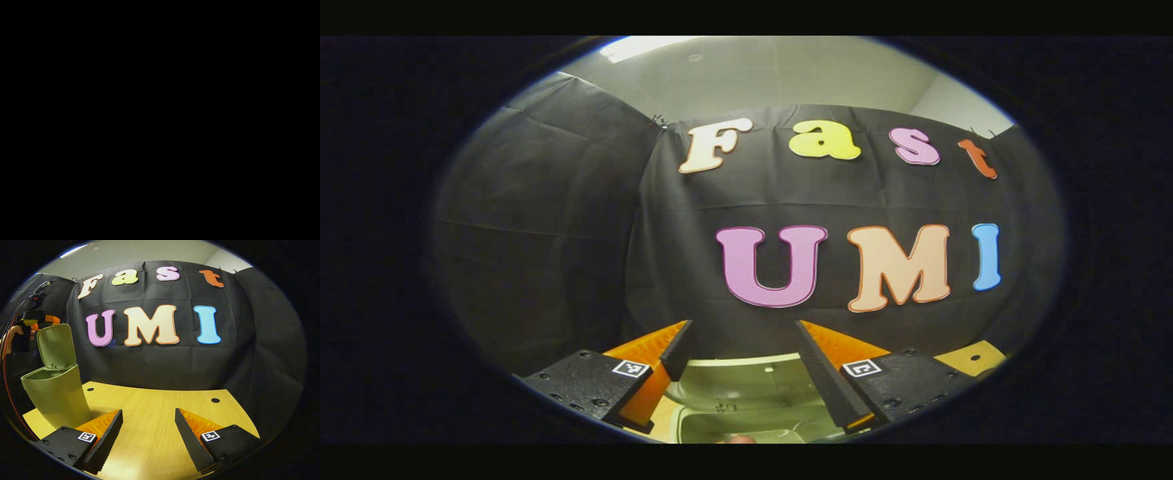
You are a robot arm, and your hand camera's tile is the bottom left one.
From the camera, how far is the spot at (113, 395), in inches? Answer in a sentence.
Measured from the camera, the spot at (113, 395) is 23.7 in away.

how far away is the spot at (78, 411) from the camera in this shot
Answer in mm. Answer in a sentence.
The camera is separated from the spot at (78, 411) by 250 mm.

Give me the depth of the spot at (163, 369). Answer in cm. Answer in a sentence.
The range from the camera to the spot at (163, 369) is 70.5 cm.

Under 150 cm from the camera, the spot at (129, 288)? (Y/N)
Y

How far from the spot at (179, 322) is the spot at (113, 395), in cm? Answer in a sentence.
The spot at (113, 395) and the spot at (179, 322) sit about 66.1 cm from each other.

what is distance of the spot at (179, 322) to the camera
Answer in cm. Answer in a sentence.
The distance between the lens and the spot at (179, 322) is 64.8 cm.

